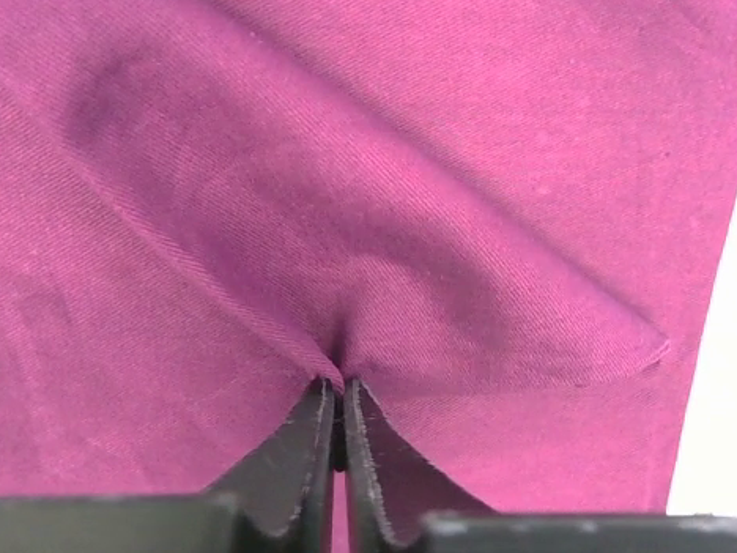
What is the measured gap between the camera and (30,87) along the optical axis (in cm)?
11.7

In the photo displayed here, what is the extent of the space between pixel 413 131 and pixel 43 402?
103mm

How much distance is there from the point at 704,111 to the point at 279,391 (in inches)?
4.67

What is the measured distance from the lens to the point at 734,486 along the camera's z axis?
0.187 meters

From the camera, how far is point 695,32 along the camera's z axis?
0.142 metres

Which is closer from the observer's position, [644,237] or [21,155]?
[21,155]

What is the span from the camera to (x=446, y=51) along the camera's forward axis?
135 millimetres

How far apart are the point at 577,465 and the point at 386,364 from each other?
0.067 meters

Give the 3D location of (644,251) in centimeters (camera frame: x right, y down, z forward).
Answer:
(6.8, -0.6, 15.6)

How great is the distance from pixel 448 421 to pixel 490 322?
30mm

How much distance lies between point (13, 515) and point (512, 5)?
134 mm

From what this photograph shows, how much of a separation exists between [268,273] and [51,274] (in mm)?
46

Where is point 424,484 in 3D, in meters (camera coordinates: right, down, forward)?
(0.008, 0.028, 0.083)

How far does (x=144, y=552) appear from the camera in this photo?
1.22 inches

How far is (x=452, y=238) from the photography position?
0.136 meters

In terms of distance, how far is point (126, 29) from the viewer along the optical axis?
0.387 feet

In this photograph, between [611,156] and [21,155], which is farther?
[611,156]

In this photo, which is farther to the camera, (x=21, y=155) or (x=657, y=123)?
(x=657, y=123)

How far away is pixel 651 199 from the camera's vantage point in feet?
0.499

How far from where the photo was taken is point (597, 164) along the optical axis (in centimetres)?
14.7

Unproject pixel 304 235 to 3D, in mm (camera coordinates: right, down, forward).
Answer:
(-14, -9, 136)
